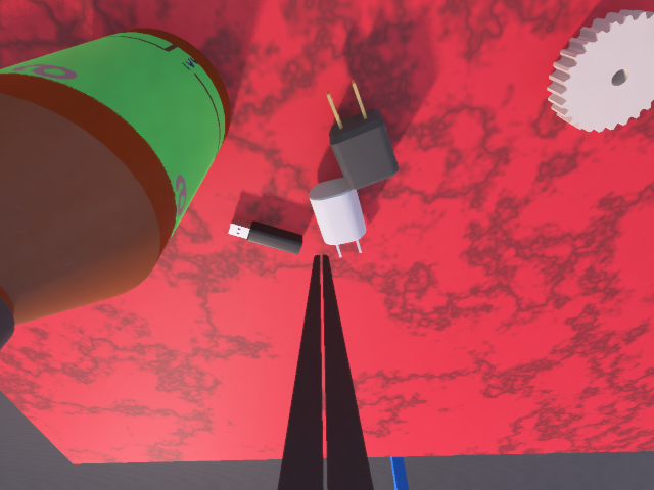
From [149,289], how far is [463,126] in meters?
0.23

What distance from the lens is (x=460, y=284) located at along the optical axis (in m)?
0.27

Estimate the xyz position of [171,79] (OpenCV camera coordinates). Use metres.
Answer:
(-0.058, -0.061, 0.134)

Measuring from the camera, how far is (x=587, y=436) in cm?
41.4

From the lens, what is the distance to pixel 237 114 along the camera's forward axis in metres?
0.19

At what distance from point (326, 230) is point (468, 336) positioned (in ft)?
0.56

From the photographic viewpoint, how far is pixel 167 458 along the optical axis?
429 millimetres

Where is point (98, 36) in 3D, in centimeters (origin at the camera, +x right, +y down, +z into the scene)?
(-10.5, -9.6, 16.7)

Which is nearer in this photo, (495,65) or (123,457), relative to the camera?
(495,65)

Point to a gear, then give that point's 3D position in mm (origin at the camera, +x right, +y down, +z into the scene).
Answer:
[595,67], at (123, -81, 167)

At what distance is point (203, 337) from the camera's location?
0.30 meters

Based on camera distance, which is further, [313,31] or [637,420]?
[637,420]

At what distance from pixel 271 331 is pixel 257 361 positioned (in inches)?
1.73

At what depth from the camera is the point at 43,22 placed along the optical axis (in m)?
0.16

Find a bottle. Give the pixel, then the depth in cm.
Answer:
[99,166], 8.9 cm

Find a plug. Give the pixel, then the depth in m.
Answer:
(362,146), 0.177 m

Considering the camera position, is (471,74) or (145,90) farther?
(471,74)

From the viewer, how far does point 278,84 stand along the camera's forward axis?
181mm

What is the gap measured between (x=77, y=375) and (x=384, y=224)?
30.6 centimetres

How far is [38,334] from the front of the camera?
292 millimetres

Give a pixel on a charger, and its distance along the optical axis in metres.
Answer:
(337, 212), 0.203 metres
